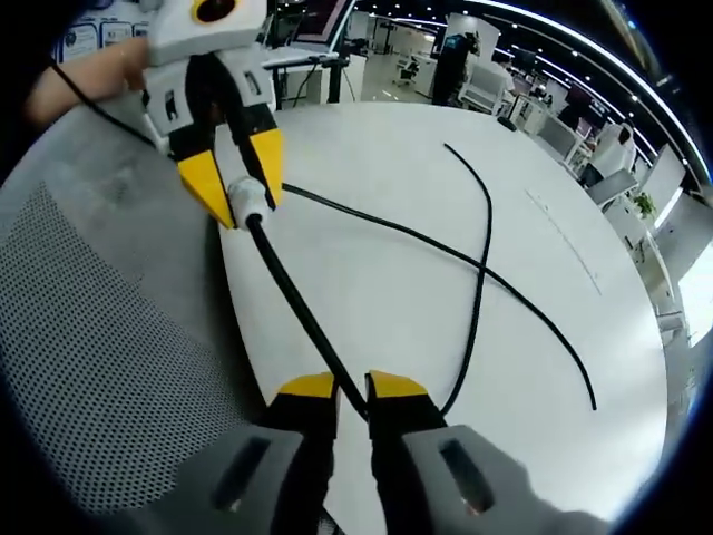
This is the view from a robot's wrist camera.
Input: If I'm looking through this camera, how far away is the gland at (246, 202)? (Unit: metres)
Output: 0.107
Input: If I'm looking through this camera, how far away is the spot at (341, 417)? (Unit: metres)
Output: 0.160
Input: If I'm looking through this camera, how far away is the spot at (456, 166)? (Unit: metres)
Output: 0.390
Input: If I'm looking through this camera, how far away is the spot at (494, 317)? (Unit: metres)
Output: 0.226
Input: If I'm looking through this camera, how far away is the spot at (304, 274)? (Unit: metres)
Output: 0.227
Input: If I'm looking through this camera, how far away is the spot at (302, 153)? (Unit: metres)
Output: 0.346
